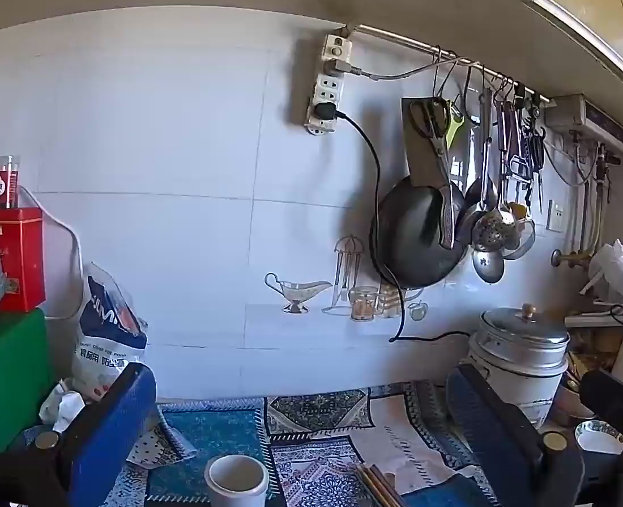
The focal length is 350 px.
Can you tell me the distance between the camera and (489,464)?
77mm

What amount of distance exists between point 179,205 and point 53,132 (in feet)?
1.001

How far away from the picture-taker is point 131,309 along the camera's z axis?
53.6 cm

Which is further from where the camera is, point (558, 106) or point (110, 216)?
point (558, 106)

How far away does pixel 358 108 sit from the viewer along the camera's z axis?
638 millimetres

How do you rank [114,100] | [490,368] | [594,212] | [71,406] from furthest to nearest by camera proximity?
[594,212] → [490,368] → [114,100] → [71,406]

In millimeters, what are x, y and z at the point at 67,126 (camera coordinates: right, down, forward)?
(-458, -247, 508)

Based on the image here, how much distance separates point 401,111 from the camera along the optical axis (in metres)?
0.660

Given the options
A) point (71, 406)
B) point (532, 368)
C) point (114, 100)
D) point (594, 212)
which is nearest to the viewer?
point (71, 406)

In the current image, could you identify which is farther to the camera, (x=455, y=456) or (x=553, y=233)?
(x=553, y=233)

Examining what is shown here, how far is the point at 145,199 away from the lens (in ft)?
1.889

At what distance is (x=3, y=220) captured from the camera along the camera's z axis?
43.1 centimetres

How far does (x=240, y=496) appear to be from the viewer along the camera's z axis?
37.5 centimetres

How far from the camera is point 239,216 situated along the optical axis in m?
0.624

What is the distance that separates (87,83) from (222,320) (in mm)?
540

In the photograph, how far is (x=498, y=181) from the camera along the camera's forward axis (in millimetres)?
652

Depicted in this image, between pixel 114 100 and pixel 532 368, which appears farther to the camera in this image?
pixel 532 368

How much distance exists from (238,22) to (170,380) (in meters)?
0.725

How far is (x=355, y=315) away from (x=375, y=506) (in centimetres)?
38.6

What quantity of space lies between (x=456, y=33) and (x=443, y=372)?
2.557 ft

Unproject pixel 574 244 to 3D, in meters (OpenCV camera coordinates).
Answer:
(0.819, -0.037, 0.861)

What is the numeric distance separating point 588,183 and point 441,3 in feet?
2.440

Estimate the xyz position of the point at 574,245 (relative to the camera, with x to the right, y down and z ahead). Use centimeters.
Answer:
(82.1, -3.5, 86.0)
